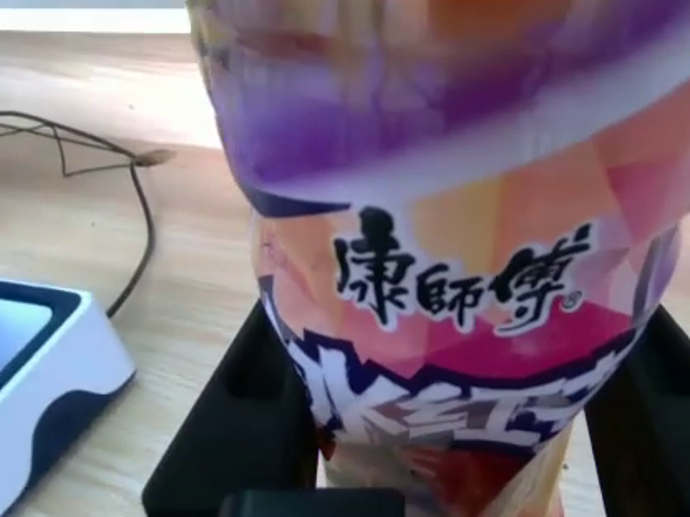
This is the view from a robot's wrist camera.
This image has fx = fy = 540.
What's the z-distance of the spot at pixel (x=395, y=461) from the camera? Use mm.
83 mm
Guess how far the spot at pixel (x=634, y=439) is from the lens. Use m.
0.078 m
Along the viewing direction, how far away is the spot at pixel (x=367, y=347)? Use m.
0.070 m
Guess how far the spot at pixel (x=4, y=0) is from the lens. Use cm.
58.5 cm
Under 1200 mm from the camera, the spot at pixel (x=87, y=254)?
yes
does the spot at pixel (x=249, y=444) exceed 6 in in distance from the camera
no
